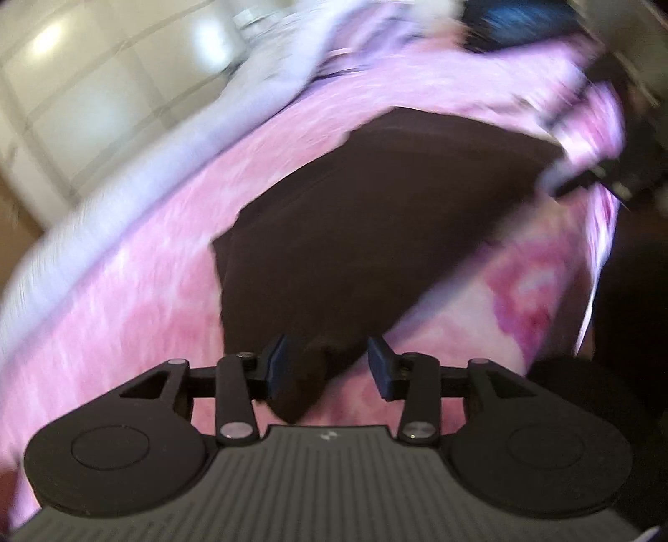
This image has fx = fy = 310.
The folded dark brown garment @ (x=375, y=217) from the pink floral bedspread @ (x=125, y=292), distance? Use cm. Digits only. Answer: 46.9
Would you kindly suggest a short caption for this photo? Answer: Gripper facing dark fabric on a bed
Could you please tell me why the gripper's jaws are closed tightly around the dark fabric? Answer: They aren't; the jaws are open.
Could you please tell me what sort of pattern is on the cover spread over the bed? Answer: A blotchy floral print
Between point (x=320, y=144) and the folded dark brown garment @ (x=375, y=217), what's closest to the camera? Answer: folded dark brown garment @ (x=375, y=217)
